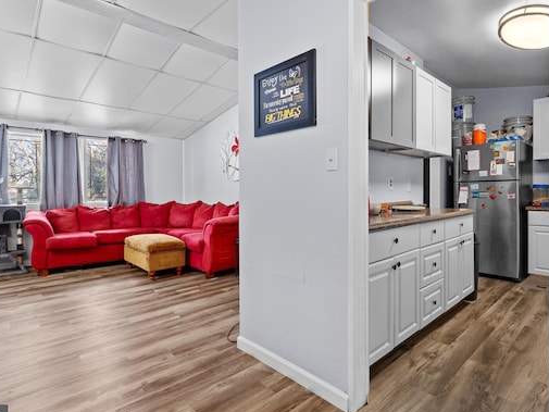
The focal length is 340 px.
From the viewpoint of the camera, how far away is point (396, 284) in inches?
81.5

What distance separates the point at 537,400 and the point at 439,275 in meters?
0.97

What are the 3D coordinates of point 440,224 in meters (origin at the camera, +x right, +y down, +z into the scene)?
(1.26, 0.14, 2.54)

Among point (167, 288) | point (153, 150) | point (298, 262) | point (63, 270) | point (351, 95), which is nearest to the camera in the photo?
point (351, 95)

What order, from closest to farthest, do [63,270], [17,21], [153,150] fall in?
[17,21] → [63,270] → [153,150]

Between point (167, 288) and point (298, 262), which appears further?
point (167, 288)

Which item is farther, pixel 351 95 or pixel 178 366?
pixel 178 366

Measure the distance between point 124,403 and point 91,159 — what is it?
4853 millimetres

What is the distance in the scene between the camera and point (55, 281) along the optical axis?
13.3 feet

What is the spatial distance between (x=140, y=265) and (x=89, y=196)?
2170 millimetres

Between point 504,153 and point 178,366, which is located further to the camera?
point 504,153

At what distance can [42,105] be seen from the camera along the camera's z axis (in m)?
4.41

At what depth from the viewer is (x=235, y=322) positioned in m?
2.74

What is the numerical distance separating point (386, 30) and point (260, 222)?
7.10 feet

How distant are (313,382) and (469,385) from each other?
0.85m

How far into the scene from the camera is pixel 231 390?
1822mm

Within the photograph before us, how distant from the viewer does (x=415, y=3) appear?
8.19 feet

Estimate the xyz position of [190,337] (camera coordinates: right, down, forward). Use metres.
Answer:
(-0.60, 0.94, 2.47)

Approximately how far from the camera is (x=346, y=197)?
1.64 meters

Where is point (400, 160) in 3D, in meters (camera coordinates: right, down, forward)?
(1.28, -0.46, 3.40)

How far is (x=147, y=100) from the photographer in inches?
181

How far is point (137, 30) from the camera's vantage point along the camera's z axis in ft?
10.5

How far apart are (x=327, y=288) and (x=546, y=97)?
430 cm
